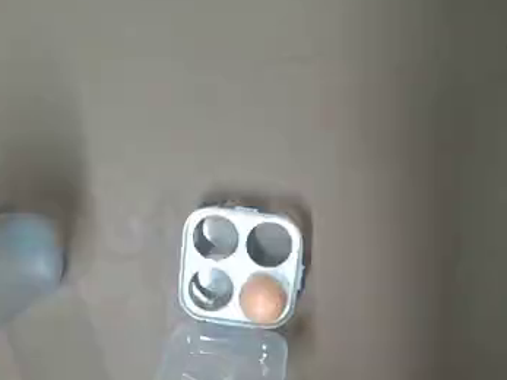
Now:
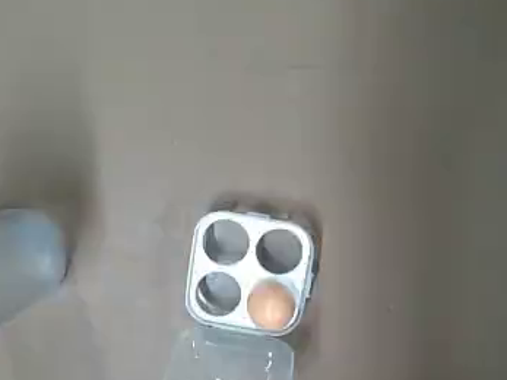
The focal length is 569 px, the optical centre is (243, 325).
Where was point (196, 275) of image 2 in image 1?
[188, 271]
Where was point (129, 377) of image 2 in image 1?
[129, 373]
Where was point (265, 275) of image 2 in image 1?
[256, 269]
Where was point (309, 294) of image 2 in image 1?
[300, 287]
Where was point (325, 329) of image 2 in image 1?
[319, 320]
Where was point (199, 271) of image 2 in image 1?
[191, 266]
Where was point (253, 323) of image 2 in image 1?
[245, 317]
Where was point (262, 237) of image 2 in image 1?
[251, 231]
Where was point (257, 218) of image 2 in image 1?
[246, 212]
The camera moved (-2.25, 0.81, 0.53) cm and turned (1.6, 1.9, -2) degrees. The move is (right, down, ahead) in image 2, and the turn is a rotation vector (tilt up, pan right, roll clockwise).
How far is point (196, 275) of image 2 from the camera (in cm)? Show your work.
Same point in image 1: (188, 271)
Lens distortion: small
Without the rotation = (188, 271) rotated by (-1.6, -1.9, 2) degrees = (171, 285)
Parallax in x = 171 - 196 = -25 px
Pixels from centre = 171 - 243 = -72 px
Depth = (focal length * move right - pixels from centre * move ahead) / parallax = (569 * (-2.25) - (-72) * 0.53) / (-25) = (-1280.25 - (-38.16)) / (-25) = -1242.09 / (-25) = 49.7 cm
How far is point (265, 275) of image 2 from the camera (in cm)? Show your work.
Same point in image 1: (256, 269)
Lens distortion: small
Without the rotation = (256, 269) rotated by (-1.6, -1.9, 2) degrees = (239, 285)
Parallax in x = 239 - 265 = -26 px
Pixels from centre = 239 - 243 = -4 px
Depth = (focal length * move right - pixels from centre * move ahead) / parallax = (569 * (-2.25) - (-4) * 0.53) / (-26) = (-1280.25 - (-2.12)) / (-26) = -1278.13 / (-26) = 49.2 cm
